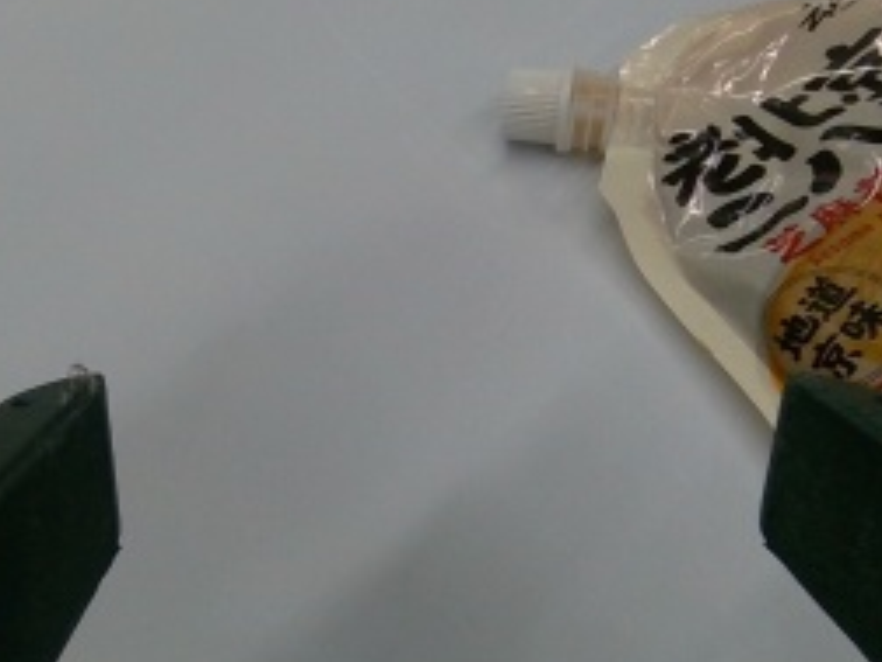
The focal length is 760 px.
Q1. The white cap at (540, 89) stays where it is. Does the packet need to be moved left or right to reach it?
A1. left

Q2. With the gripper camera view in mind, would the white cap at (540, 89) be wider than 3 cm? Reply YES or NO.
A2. NO

